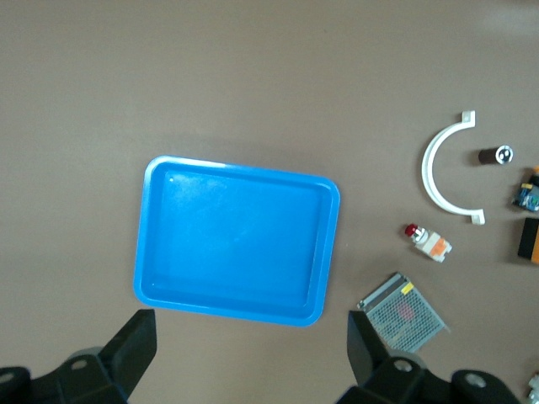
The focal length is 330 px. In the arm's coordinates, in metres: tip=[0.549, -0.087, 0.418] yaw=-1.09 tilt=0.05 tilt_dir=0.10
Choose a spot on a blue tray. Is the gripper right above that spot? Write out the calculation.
Blue tray: pixel (237, 239)
Spot straight below the gripper: (262, 230)
Error right in the picture ≈ -0.046 m
Error up in the picture ≈ -0.015 m
Picture right, in the arm's axes = (cos(yaw), sin(yaw)) = (cos(-1.09), sin(-1.09)) = (0.462, -0.887)
Picture up, in the arm's axes = (-sin(yaw), cos(yaw)) = (0.887, 0.462)
Move = error right × picture right + error up × picture up = -0.046 × (0.462, -0.887) + (-0.015) × (0.887, 0.462) = (-0.035, 0.034) m
New position = tip + move = (0.549, -0.087) + (-0.035, 0.034) = (0.514, -0.053) m
Length of the move = √((-0.035)² + 0.034²) = 0.049 m
Lined up (within 0.02 m)? 0.049 ≥ 0.02, so no
